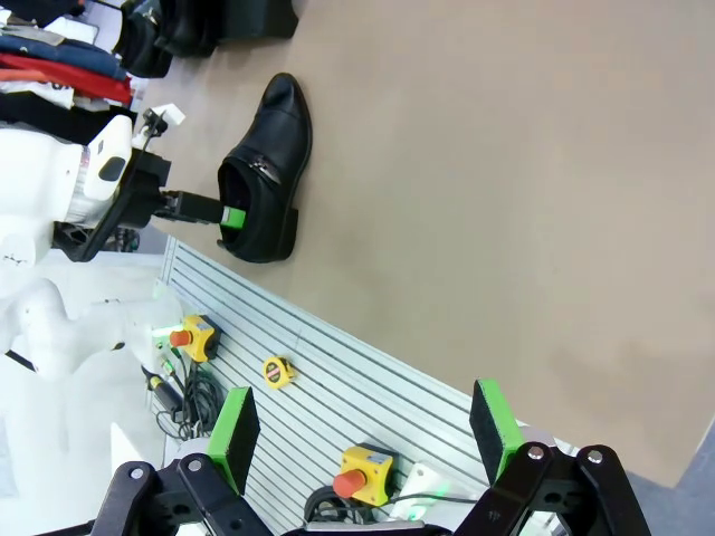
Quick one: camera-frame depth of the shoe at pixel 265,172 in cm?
48.9

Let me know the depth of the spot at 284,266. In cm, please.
55.7

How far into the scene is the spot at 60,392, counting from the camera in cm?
165.9

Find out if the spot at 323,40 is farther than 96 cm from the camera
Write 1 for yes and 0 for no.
0

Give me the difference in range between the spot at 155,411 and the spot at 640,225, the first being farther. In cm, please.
72.7

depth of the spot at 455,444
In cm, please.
54.6

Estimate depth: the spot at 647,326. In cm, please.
30.2

